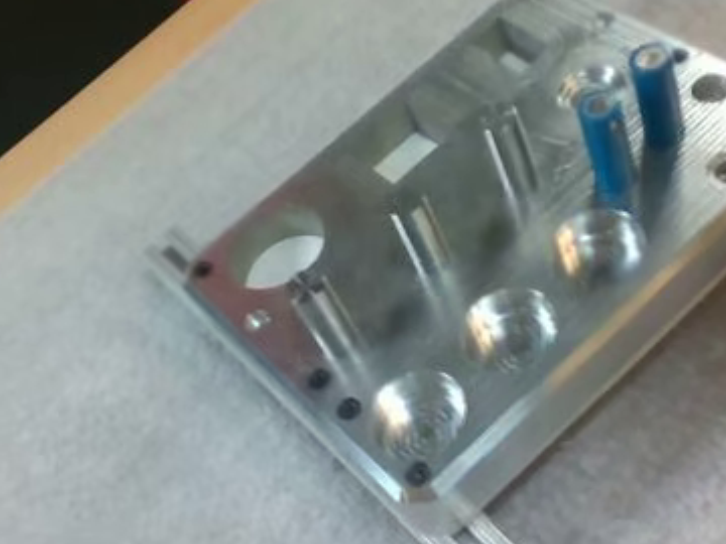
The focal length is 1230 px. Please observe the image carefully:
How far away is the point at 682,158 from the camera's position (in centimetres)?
52.5

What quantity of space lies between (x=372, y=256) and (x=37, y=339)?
0.22m

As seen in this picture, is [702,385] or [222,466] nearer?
[702,385]

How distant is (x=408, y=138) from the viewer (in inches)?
23.64

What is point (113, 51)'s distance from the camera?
1.16 metres

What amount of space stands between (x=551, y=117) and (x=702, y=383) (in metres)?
0.14

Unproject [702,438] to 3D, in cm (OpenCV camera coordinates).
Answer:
(14.2, 6.9, 50.9)

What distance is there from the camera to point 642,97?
0.51 m

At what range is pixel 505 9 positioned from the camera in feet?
2.02

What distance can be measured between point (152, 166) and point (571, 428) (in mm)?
314

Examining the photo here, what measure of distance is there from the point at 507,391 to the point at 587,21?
20.8cm

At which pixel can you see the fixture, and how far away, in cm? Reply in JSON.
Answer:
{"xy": [347, 250], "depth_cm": 55.6}

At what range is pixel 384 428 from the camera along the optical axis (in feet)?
1.63

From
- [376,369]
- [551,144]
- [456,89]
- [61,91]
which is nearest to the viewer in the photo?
[376,369]

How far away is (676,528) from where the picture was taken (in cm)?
49.0

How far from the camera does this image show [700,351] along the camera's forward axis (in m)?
0.53

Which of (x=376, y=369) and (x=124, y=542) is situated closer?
(x=376, y=369)

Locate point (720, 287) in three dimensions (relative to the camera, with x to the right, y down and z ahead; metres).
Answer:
(0.161, 0.007, 0.548)
